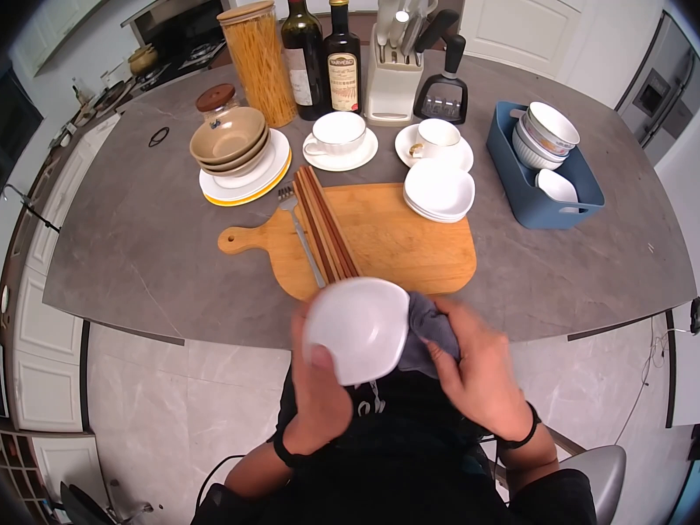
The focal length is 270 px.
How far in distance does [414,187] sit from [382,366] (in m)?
0.238

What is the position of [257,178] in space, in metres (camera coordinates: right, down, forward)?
(-0.161, -0.145, 0.432)

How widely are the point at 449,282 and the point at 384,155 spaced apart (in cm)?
25.2

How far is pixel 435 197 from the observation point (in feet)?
1.153

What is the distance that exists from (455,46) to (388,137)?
0.230 metres

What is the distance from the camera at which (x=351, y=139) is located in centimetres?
40.5

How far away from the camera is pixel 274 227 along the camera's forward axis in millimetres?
394

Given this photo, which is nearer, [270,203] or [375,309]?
[375,309]

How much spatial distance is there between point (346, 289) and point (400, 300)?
59mm

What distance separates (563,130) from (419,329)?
0.445 metres

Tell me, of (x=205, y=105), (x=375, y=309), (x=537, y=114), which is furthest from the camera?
(x=205, y=105)

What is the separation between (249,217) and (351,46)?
34.7 centimetres

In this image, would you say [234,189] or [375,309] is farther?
[234,189]

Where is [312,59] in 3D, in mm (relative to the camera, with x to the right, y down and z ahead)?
(-72, -370, 386)

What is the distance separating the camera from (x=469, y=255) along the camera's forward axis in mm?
363

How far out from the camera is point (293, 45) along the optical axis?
0.357 m

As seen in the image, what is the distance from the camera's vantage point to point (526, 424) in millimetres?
216

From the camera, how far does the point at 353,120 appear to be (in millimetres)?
414

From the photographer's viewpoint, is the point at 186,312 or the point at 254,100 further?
the point at 254,100

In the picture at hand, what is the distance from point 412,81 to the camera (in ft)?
1.213

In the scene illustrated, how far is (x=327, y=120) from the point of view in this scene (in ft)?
1.377

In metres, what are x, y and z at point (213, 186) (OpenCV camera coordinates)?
(-0.248, -0.137, 0.430)

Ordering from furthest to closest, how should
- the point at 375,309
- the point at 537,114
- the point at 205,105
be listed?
the point at 205,105
the point at 537,114
the point at 375,309
